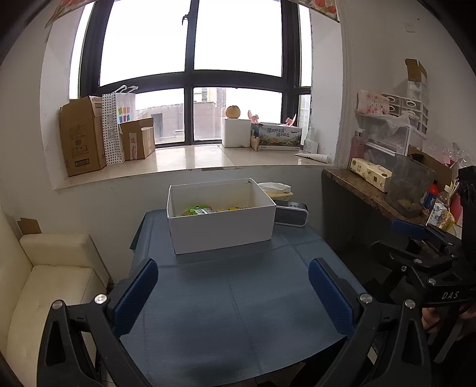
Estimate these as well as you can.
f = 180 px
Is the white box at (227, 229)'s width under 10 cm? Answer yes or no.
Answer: No
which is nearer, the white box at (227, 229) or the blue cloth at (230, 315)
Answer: blue cloth
